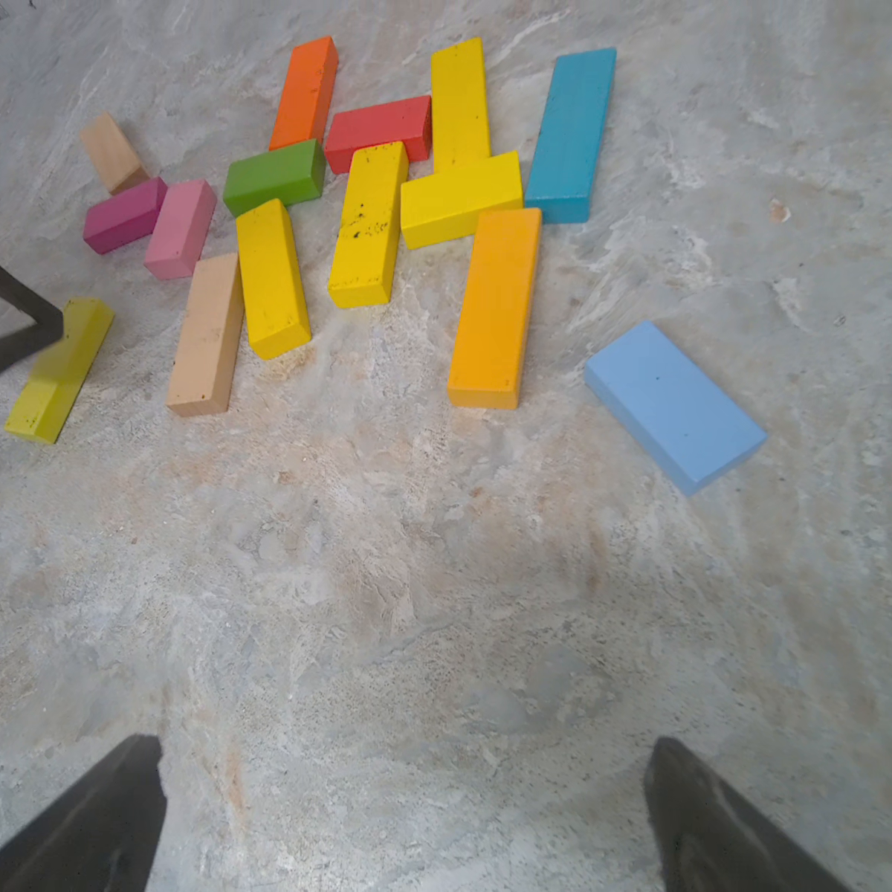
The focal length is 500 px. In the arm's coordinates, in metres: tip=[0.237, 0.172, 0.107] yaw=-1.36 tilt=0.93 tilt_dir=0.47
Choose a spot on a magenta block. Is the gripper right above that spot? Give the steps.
Magenta block: at (124, 218)
Spot straight below the gripper: (486, 738)
Error right in the picture ≈ -0.225 m
Error up in the picture ≈ 0.293 m
Picture right, in the arm's axes = (cos(yaw), sin(yaw)) = (cos(-1.36), sin(-1.36)) = (0.209, -0.978)
Picture up, in the arm's axes = (-sin(yaw), cos(yaw)) = (0.978, 0.209)
Move = error right * picture right + error up * picture up = -0.225 * (0.209, -0.978) + 0.293 * (0.978, 0.209) = (0.240, 0.281) m
New position = tip + move = (0.237, 0.172) + (0.240, 0.281) = (0.477, 0.453) m
Distance to move = sqrt(0.240^2 + 0.281^2) = 0.370 m
Lined up (within 0.02 m)? 0.370 >= 0.02, so no
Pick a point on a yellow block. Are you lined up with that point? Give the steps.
Yellow block: at (59, 369)
Spot straight below the gripper: (486, 738)
Error right in the picture ≈ -0.244 m
Error up in the picture ≈ 0.182 m
Picture right, in the arm's axes = (cos(yaw), sin(yaw)) = (cos(-1.36), sin(-1.36)) = (0.209, -0.978)
Picture up, in the arm's axes = (-sin(yaw), cos(yaw)) = (0.978, 0.209)
Move = error right * picture right + error up * picture up = -0.244 * (0.209, -0.978) + 0.182 * (0.978, 0.209) = (0.127, 0.277) m
New position = tip + move = (0.237, 0.172) + (0.127, 0.277) = (0.364, 0.449) m
Distance to move = sqrt(0.127^2 + 0.277^2) = 0.305 m
Lined up (within 0.02 m)? 0.305 >= 0.02, so no
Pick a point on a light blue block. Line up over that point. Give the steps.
Light blue block: at (674, 410)
Spot straight below the gripper: (486, 738)
Error right in the picture ≈ 0.078 m
Error up in the picture ≈ 0.103 m
Picture right, in the arm's axes = (cos(yaw), sin(yaw)) = (cos(-1.36), sin(-1.36)) = (0.209, -0.978)
Picture up, in the arm's axes = (-sin(yaw), cos(yaw)) = (0.978, 0.209)
Move = error right * picture right + error up * picture up = 0.078 * (0.209, -0.978) + 0.103 * (0.978, 0.209) = (0.117, -0.055) m
New position = tip + move = (0.237, 0.172) + (0.117, -0.055) = (0.354, 0.117) m
Distance to move = sqrt(0.117^2 + (-0.055)^2) = 0.129 m
Lined up before moving (within 0.02 m)? 0.129 >= 0.02, so no
